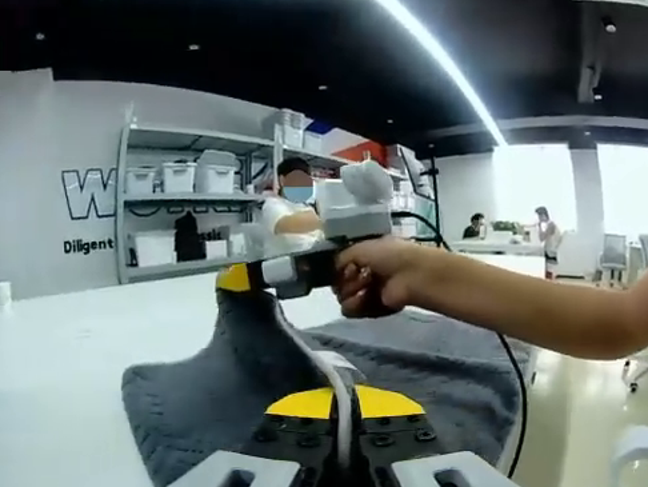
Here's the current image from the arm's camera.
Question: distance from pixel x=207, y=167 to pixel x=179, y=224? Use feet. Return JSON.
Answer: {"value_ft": 2.0}

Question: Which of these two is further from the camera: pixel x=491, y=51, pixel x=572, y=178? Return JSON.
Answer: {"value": "pixel x=572, y=178"}

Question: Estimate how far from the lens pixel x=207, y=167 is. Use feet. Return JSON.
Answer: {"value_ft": 7.5}

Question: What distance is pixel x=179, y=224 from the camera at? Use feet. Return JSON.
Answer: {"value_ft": 8.0}

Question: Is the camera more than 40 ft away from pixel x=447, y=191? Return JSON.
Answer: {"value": false}

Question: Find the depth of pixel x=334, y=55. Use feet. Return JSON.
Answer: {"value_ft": 8.5}

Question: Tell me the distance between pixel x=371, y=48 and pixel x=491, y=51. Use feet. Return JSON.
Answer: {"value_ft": 5.1}

